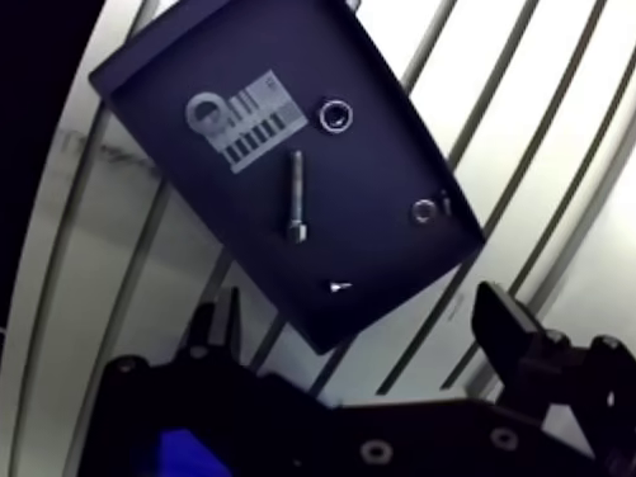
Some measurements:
how far away is the tiny screw at pixel <339, 286> from the camera in this shot
I need it in centimeters. Number only. 29.8
What depth would a depth sensor at the camera report for pixel <427, 253>, in centimeters? Number only. 30.7
Range to the washer at pixel <425, 209>, in centimeters? Number only. 29.6
From where this photo was taken, how far away is the tray at pixel <386, 159>, in centimeters? Number only. 28.0
how far away is pixel <127, 220> from the camera in this shot
I need it in centimeters. Number only. 27.3
What is the depth value of the nut at pixel <333, 116>, in centimeters? Number only. 26.0
Where along the depth axis is the white label at pixel <244, 118>, counting from the camera, in centimeters? Number only. 25.7
Does the bolt at pixel <297, 194> lie farther from the camera than pixel <324, 368>? Nope
